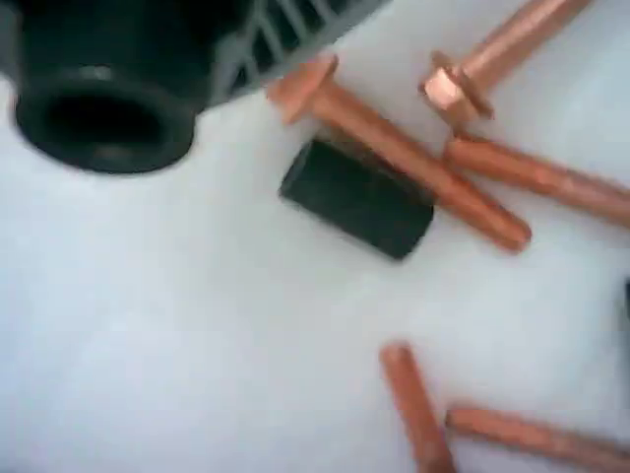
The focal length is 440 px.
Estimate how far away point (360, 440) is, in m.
0.221
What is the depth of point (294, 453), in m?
0.216
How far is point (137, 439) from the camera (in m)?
0.208
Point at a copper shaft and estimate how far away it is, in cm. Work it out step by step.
Position in the image: (538, 439)
Edges: (535, 453), (543, 425)
Size in the image = √((543 - 535)² + (453 - 425)²) = 29 px
Physical size ≈ 1.5 cm
Distance = focal length · physical size / size in the image = 440 · 1.5 / 29 = 22.8 cm
